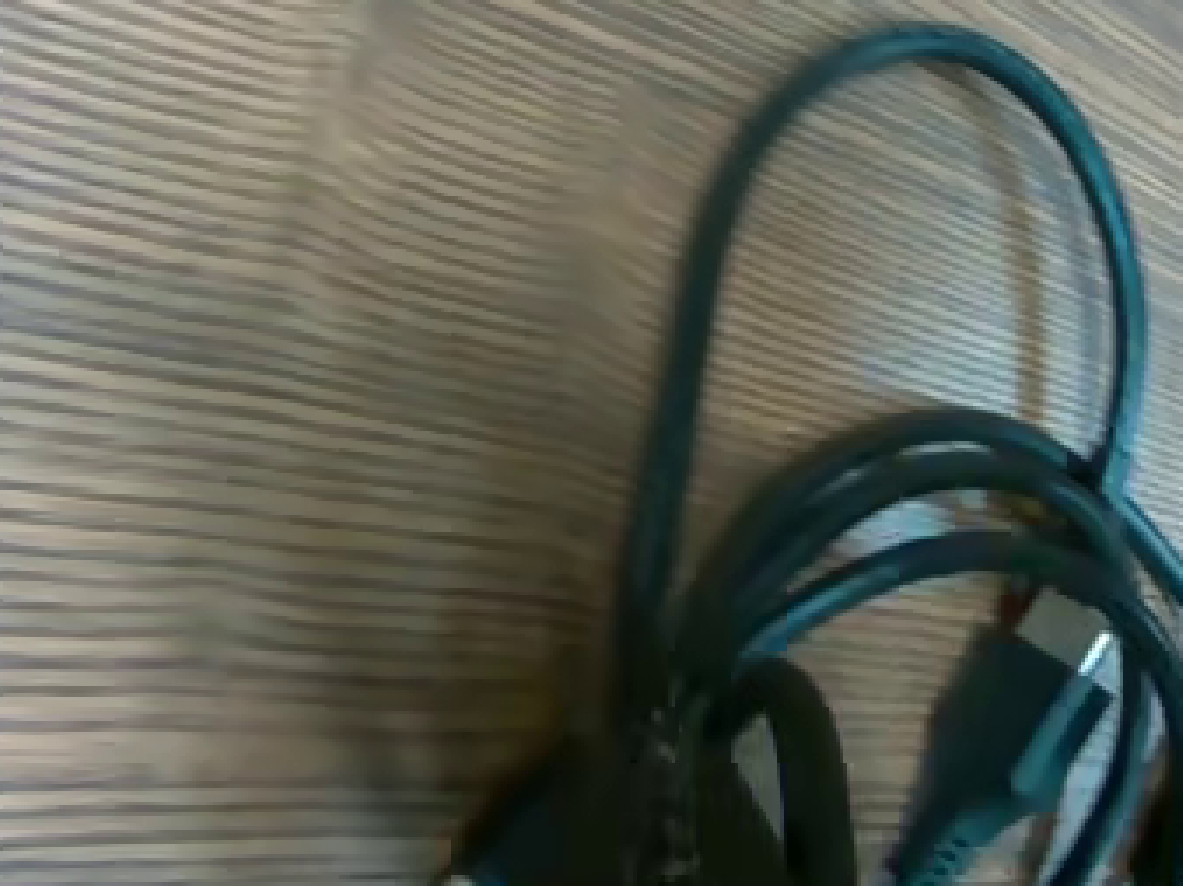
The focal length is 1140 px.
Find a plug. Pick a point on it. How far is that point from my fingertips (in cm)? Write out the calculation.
Where the fingertips would meet: at (667, 790), depth: about 9.5 cm
Plug: at (1030, 698), depth: about 18.9 cm
Ahead = object depth - fingertip depth = 18.9 - 9.5 = 9.4 cm
Right of the fingertips: about 6.0 cm
Down from the fingertips: about 1.8 cm
Total distance = sqrt(ahead^2 + right^2 + down^2) = sqrt(9.4^2 + 6.0^2 + 1.8^2) = 11.3 cm
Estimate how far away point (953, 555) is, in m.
0.18
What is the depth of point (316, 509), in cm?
12.8
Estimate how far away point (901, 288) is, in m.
0.18
